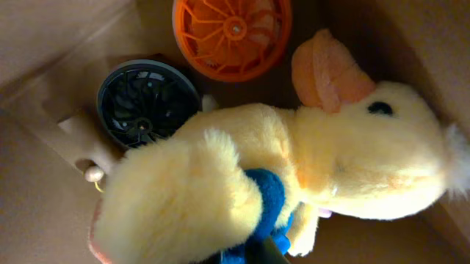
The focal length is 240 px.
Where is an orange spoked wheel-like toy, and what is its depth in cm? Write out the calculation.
Position in the image: (232, 32)
Edges: (178, 41), (287, 41)
Span in the image = 287 - 178 = 109 px
Real span ~ 5.3 cm
Depth = focal length * real span / span in the image = 240 * 5.3 / 109 = 11.7 cm
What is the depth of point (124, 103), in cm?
13.7
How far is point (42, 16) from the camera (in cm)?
11.8
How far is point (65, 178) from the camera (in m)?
0.16
